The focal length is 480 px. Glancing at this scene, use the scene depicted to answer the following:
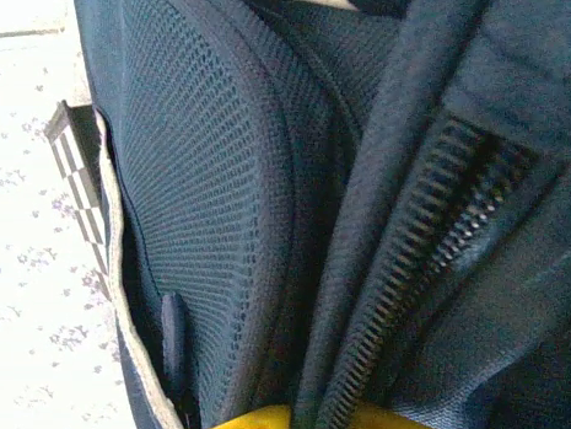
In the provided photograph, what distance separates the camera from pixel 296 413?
78mm

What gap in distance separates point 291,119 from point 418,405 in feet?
0.178

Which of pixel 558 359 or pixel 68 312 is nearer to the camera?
pixel 558 359

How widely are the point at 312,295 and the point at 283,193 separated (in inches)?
0.79

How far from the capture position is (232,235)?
10.0cm

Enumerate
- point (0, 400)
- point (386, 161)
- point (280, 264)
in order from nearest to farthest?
1. point (386, 161)
2. point (280, 264)
3. point (0, 400)

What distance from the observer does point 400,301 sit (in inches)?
2.68

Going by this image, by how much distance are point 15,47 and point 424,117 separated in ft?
2.551

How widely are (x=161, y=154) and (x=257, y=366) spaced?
0.220 ft

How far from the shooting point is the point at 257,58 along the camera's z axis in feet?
0.298

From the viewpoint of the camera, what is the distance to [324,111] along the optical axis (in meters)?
0.089

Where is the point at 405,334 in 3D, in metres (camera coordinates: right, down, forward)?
(0.019, 0.019, 0.074)

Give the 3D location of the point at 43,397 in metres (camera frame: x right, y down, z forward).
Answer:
(-0.318, 0.241, 0.629)

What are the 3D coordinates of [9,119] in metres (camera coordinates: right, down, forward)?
(-0.376, -0.128, 0.678)

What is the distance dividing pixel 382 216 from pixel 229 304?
4.8 centimetres

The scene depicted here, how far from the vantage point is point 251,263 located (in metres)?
0.092

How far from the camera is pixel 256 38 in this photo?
9.3 cm

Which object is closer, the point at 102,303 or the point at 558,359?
the point at 558,359

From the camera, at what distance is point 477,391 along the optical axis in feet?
0.245

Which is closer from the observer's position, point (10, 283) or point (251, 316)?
point (251, 316)

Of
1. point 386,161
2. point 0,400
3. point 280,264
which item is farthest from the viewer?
point 0,400

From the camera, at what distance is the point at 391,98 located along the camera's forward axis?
0.204 ft
